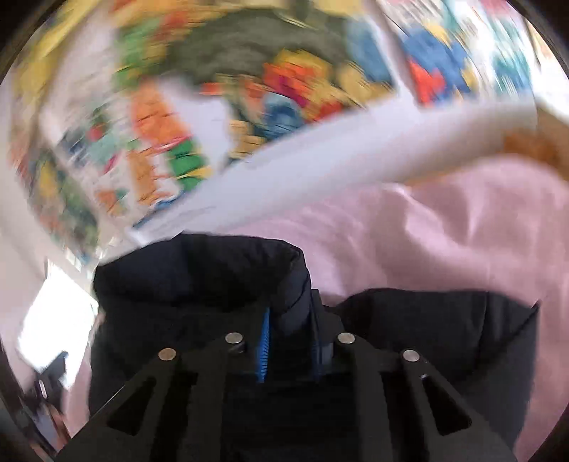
Judging by eye, the point at column 397, row 213 is 18.8 cm from the camera.
The z-distance from the camera to the point at column 138, row 187 is 30.6 cm.
Between the point at column 224, row 56 and the point at column 188, row 151, the one closer to the camera is the point at column 224, row 56.
In camera coordinates, the point at column 463, row 232 has a depth of 13.4 cm.
Of the pair the point at column 431, row 116 and the point at column 266, row 53, the one farther out is the point at column 431, row 116.
